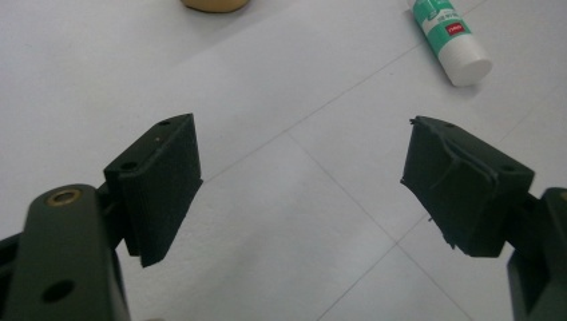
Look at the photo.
What's the range from the camera to point (4, 195) in centimetres? A rough figure will do. Tell me briefly. Somewhere near 16 cm.
Compute the depth of point (470, 236) in camera coordinates. Report lengths in centimetres. A rough figure will do. Tell me briefly. Roughly 8 cm from the viewpoint.
How far into the scene is point (222, 133), counting from the camera in centimetres? A rough figure will do. Tell me briefly. 18 cm from the camera.
Looking at this photo, what's the depth of point (137, 230) in centimetres? A rough figure will do. Tell me briefly. Close to 8 cm.
Looking at this photo, what's the depth of point (351, 214) in centimetres? A rough figure will do. Answer in a sentence. Its depth is about 16 cm.
If I'm looking through this camera, how far away is point (237, 186) in centimetres? A rough figure will do. Tell me briefly. About 17 cm from the camera.
